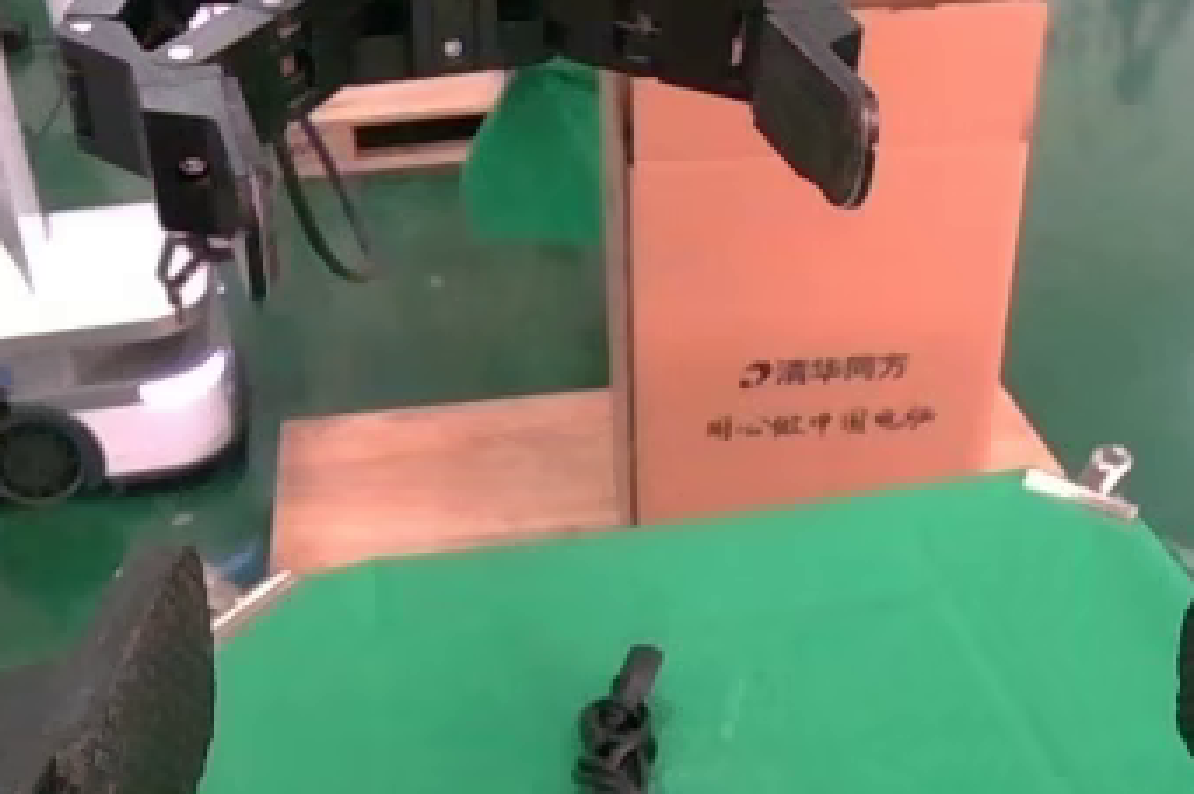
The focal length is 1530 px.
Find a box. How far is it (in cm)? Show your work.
Location: (810, 320)
Opposite edges: (614, 230), (1020, 212)
Size in pixels = sqrt((1020 - 614)^2 + (230 - 212)^2) = 406 px
Real size ≈ 42.6 cm
Depth = focal length * real size / size in pixels = 1530 * 42.6 / 406 = 160.5 cm
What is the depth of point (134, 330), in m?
2.198
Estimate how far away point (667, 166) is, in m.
1.528
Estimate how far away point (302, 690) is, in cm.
87.5
